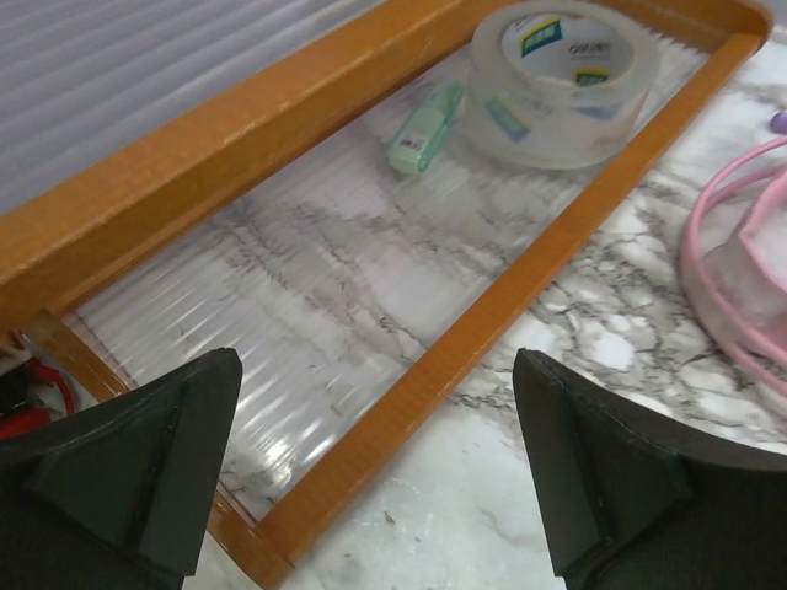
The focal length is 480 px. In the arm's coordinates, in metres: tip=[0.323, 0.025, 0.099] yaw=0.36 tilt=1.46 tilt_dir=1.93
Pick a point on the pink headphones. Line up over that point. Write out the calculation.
Pink headphones: at (735, 289)
Where the gripper would land: (378, 430)
Error right in the picture: about 0.171 m
Error up in the picture: about 0.065 m
Picture right, in the arm's axes = (cos(yaw), sin(yaw)) = (cos(0.36), sin(0.36)) = (0.936, 0.352)
Picture up, in the arm's axes = (-sin(yaw), cos(yaw)) = (-0.352, 0.936)
Move = error right * picture right + error up * picture up = 0.171 * (0.936, 0.352) + 0.065 * (-0.352, 0.936) = (0.137, 0.121) m
Target = tip + move = (0.323, 0.025) + (0.137, 0.121) = (0.460, 0.146) m
Distance to move = sqrt(0.137^2 + 0.121^2) = 0.183 m
Already lined up (within 0.02 m)? 0.183 >= 0.02, so no
